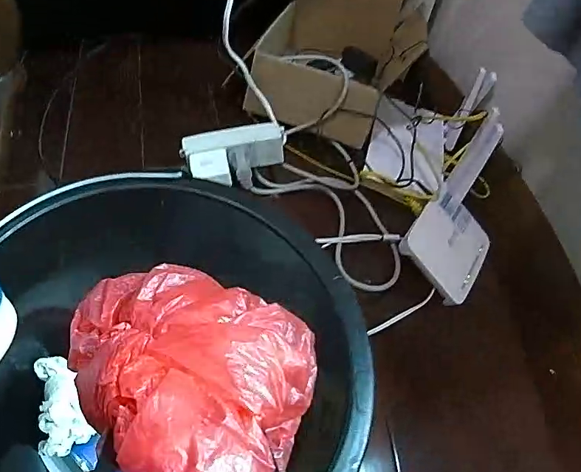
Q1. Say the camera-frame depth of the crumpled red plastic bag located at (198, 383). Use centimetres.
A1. 9.2 cm

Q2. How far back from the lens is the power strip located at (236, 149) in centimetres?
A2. 58.0 cm

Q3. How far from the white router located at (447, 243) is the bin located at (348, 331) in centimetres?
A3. 38.9 cm

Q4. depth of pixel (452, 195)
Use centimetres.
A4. 62.5 cm

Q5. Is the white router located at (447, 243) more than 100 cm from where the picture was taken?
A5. no

